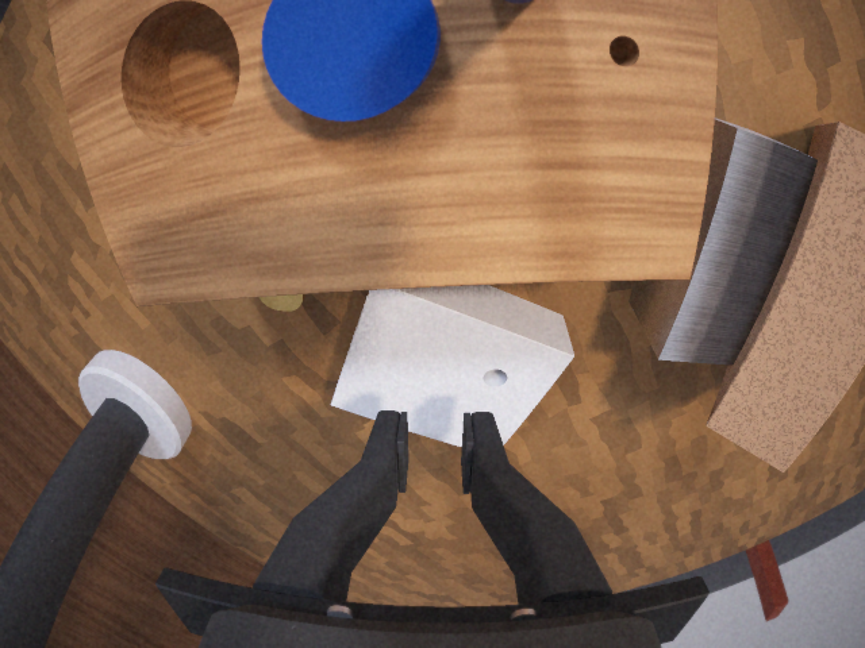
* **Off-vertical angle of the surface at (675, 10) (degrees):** 90
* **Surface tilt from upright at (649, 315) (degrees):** 0
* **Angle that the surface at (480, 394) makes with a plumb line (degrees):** 90
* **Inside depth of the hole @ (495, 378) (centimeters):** 1.0
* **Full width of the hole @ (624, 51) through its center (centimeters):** 0.7
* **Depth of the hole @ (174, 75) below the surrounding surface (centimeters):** 2.1
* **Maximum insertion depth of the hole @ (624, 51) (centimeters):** 0.7
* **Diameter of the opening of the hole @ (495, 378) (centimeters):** 1.0
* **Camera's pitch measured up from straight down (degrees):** 36
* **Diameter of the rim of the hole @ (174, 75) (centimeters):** 3.6
